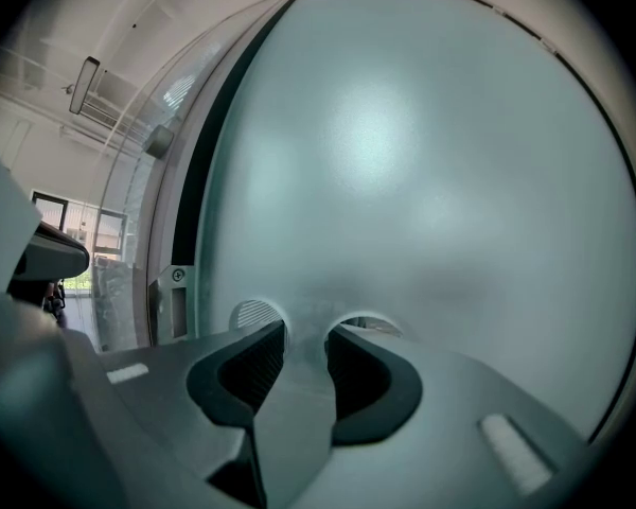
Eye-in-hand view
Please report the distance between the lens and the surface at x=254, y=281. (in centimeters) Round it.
12 centimeters
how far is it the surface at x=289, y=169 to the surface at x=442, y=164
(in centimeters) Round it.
13 centimeters
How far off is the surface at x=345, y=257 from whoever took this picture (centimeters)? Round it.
11 centimeters
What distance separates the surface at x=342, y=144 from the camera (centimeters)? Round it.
11 centimeters
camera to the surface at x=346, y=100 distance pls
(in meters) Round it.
0.11 meters
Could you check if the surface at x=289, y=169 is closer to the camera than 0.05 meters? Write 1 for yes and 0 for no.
0
